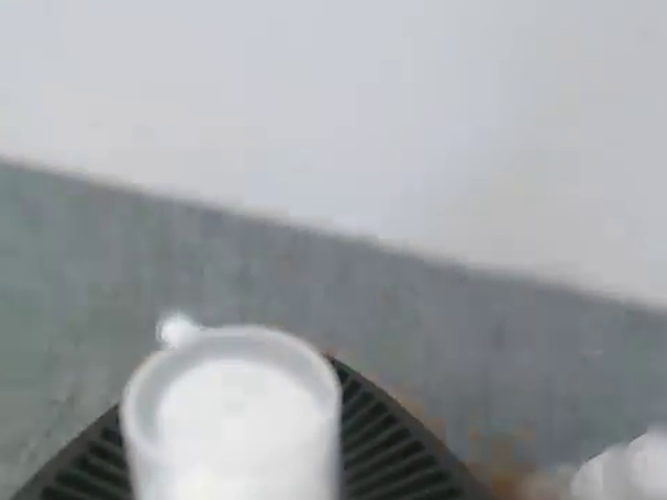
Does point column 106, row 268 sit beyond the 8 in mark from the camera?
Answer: yes
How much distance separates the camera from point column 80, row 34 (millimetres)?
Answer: about 348 mm
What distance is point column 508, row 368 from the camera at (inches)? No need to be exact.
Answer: about 14 in
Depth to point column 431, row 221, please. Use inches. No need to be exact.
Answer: about 16 in
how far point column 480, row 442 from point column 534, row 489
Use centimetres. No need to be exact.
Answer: about 7 cm
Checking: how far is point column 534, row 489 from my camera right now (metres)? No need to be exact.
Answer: about 0.27 m
